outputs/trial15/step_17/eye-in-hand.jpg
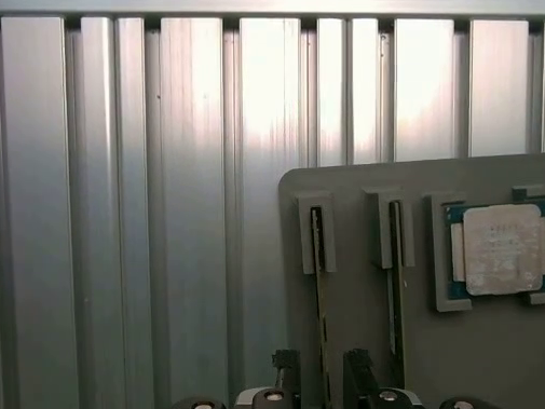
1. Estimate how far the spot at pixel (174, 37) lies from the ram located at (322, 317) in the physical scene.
~16.0 cm
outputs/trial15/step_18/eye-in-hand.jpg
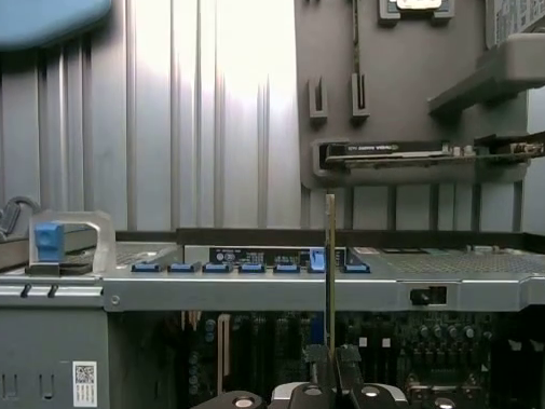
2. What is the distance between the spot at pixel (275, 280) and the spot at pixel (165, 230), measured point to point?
That's roughly 19.4 cm.
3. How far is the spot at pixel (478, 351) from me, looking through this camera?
Looks like 36.6 cm.
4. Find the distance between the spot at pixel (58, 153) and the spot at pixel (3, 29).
roughly 10.3 cm
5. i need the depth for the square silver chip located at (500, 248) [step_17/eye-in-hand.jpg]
About 19.7 cm from the camera.
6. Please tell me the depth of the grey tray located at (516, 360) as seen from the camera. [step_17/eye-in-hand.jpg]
Its depth is about 21.0 cm.
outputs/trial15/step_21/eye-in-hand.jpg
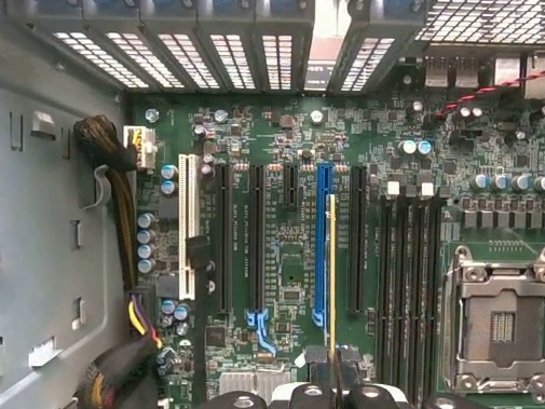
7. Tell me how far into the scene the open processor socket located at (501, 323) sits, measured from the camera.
Estimated at 25.8 cm.
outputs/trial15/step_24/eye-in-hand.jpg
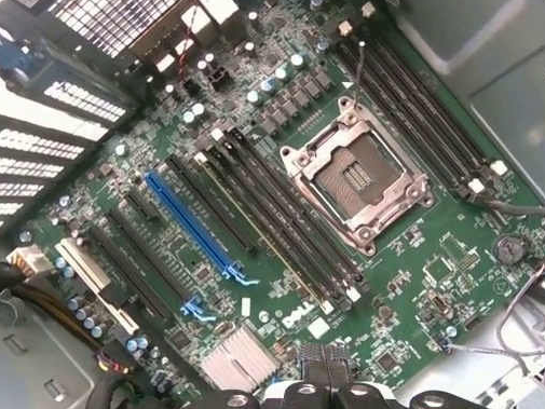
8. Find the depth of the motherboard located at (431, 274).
The depth is 30.8 cm.
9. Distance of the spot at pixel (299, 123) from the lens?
That's 31.6 cm.
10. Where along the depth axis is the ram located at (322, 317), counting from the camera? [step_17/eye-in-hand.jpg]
It's roughly 20.6 cm from the lens.
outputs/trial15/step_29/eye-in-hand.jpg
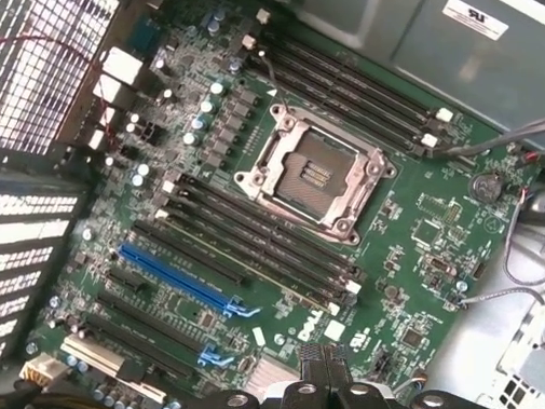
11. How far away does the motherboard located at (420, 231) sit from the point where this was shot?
30.6 cm or so.
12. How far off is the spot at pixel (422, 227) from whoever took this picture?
30.6 cm, roughly.
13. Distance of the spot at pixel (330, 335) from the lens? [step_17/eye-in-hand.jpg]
Roughly 21.2 cm.
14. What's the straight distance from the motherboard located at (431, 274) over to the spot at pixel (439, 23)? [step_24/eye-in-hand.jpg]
It comes to 17.3 cm.
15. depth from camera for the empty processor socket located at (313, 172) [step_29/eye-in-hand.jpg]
I'd say 31.1 cm.
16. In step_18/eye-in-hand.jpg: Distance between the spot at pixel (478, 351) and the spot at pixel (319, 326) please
Just about 14.7 cm.
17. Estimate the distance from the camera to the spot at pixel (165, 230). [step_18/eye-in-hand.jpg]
39.0 cm from the camera.
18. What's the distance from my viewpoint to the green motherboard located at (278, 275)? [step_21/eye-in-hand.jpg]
It's 26.5 cm away.
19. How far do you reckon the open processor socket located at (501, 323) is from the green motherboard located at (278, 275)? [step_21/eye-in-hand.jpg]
14.5 cm
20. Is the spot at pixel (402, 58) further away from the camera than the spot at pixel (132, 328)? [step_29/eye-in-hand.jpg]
no
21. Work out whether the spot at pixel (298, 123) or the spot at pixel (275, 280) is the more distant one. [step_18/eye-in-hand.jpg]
I think the spot at pixel (298, 123).
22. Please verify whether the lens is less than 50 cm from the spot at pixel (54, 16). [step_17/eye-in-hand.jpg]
yes
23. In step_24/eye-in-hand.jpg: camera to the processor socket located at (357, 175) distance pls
Its depth is about 31.1 cm.
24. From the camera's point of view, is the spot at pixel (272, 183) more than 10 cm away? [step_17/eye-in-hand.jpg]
yes
